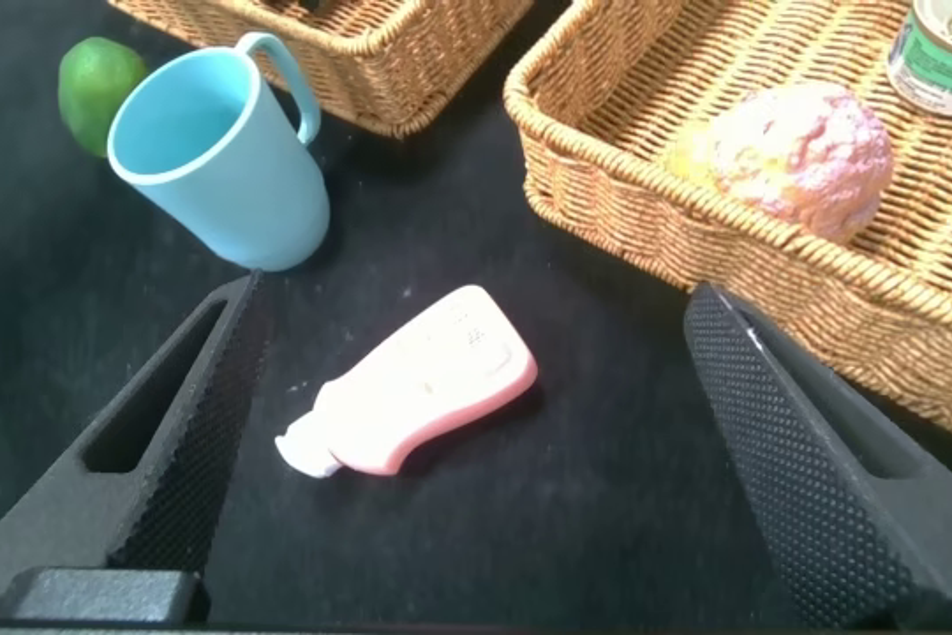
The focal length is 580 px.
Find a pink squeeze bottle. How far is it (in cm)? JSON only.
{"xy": [452, 367], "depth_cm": 24.1}
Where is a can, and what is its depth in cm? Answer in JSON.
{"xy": [945, 53], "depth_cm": 22.9}
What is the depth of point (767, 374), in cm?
9.0
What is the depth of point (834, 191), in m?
0.198
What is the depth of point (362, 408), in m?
0.245
